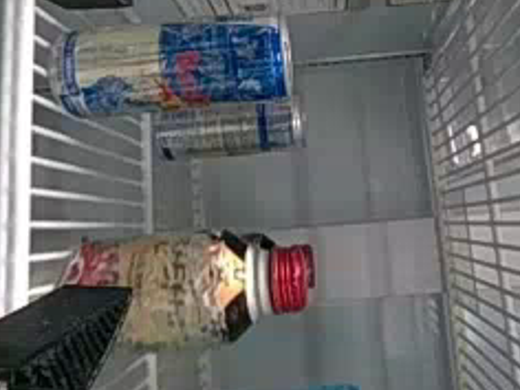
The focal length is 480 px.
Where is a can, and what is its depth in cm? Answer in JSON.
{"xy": [135, 69], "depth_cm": 26.1}
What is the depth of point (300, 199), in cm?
57.4
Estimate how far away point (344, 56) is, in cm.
55.3
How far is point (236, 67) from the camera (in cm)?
26.0
